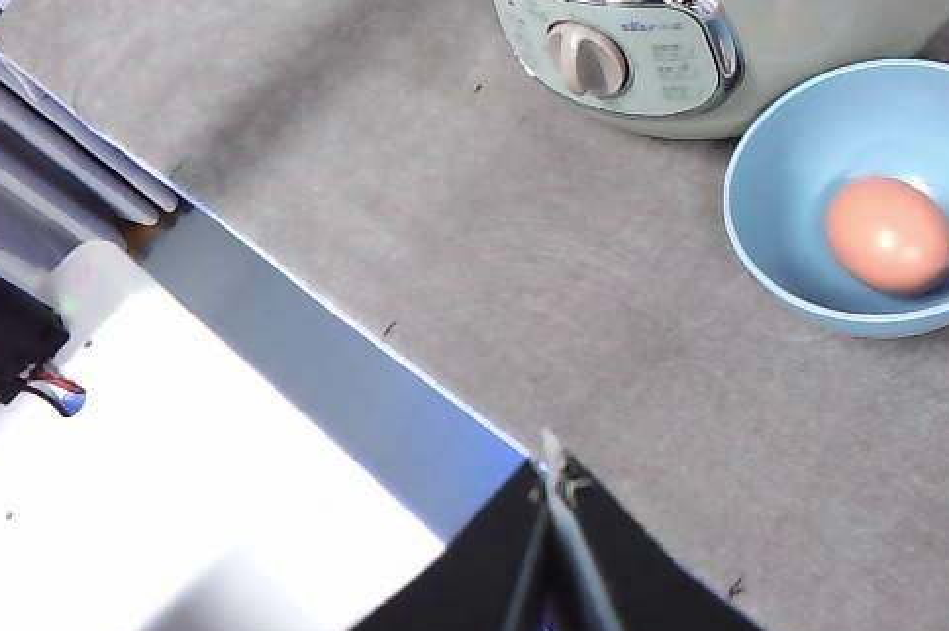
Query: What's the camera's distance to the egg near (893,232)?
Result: Looks like 0.353 metres.
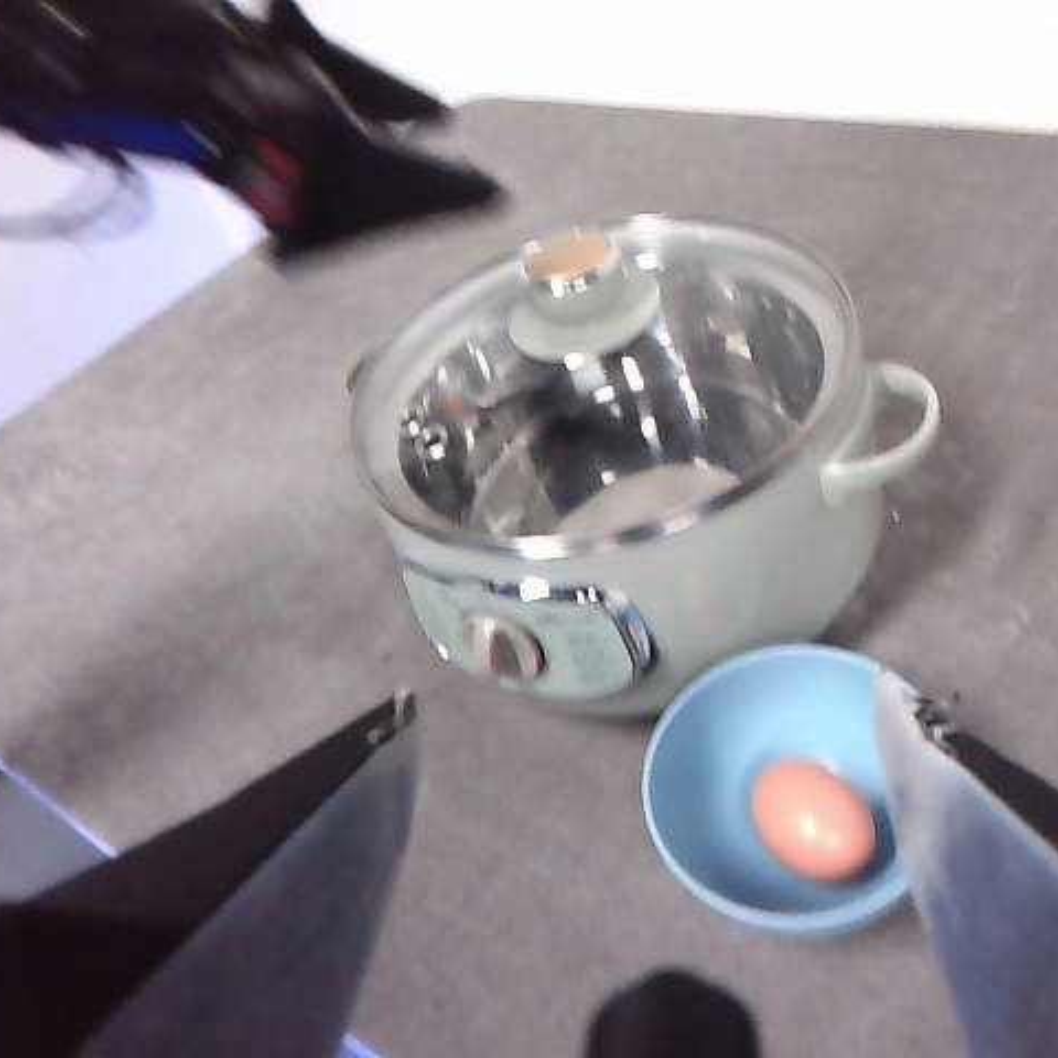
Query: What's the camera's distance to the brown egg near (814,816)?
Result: Looks like 0.391 metres.
